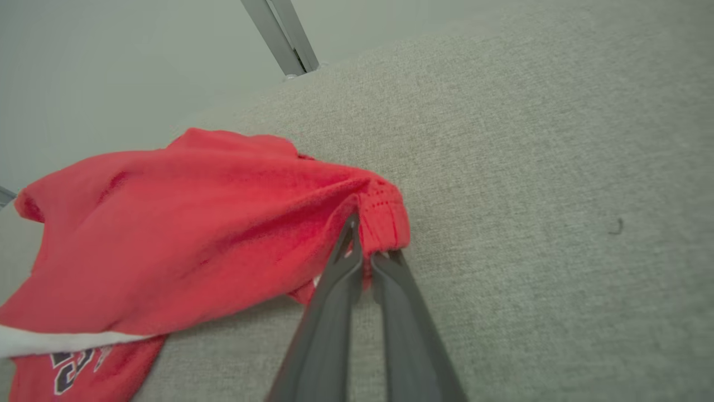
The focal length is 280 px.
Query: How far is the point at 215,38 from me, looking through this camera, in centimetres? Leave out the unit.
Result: 50.2
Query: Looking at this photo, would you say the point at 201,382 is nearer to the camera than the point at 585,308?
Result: No
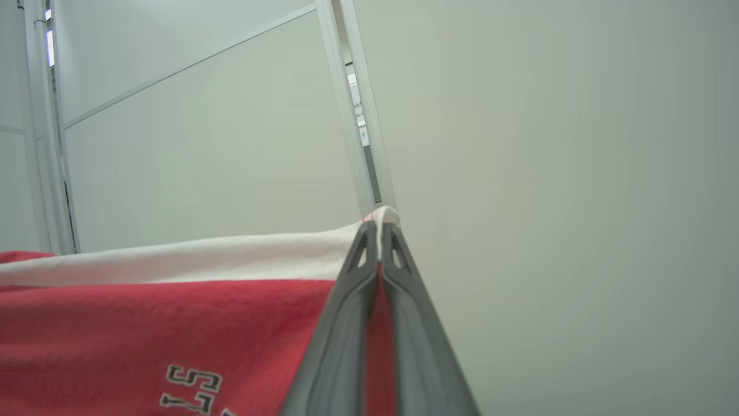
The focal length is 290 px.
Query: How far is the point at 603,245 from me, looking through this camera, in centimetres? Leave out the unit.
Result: 51.5
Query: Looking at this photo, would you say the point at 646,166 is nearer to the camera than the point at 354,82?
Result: Yes
